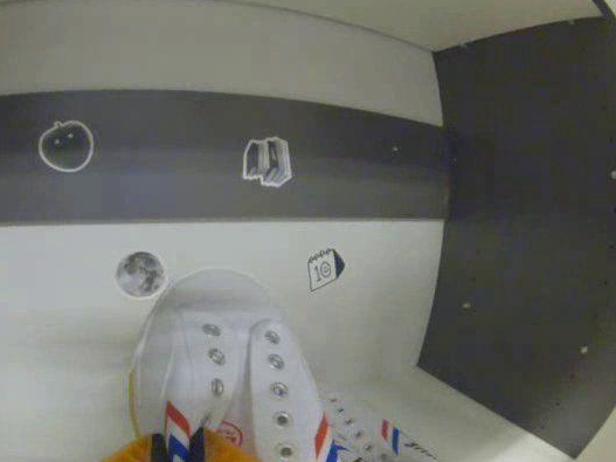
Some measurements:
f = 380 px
Looking through the camera, pixel (443, 205) is about four hundred sixteen millimetres away.
The distance from pixel (315, 96) to pixel (378, 145) is eighty-two millimetres.
Pixel (267, 195) is at a depth of three hundred twelve millimetres.
Of pixel (16, 173) and pixel (195, 75), the shallower in depth is pixel (16, 173).
